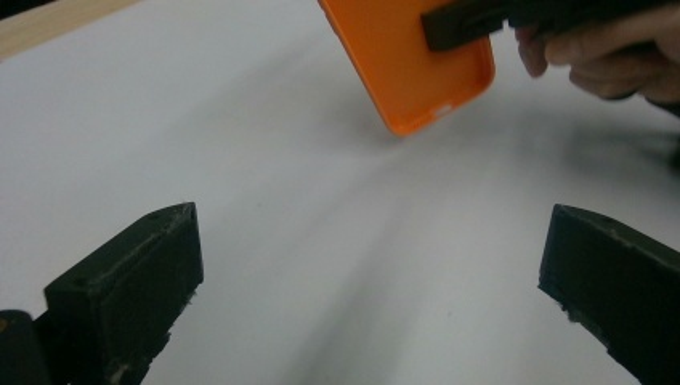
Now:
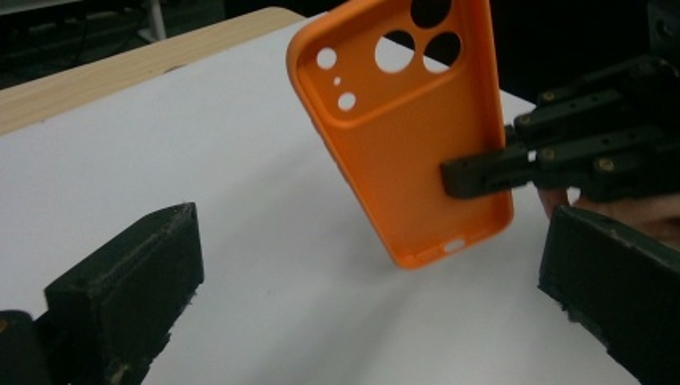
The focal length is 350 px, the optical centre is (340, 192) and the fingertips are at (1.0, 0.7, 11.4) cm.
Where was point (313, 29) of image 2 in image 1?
out of view
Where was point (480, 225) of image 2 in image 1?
[464, 86]
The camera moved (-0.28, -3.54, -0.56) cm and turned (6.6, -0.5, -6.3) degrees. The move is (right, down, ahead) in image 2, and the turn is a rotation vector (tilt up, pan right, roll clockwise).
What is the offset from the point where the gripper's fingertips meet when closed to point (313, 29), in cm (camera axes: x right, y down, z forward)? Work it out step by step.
Match in image 1: out of view, so can't triangulate
Estimated depth ≈ 12.3 cm
Right of the camera = (x - centre x) · depth / focal length = (313 - 340) · 12.3 / 350 = -0.9 cm
Down from the camera = (y - centre y) · depth / focal length = (29 - 192) · 12.3 / 350 = -5.7 cm
Offset = (right, down, depth) - fingertips = (-0.9, -5.7, 12.3) - (1.0, 0.7, 11.4) = (-1.9, -6.4, 0.9) cm
Between the fingers? no
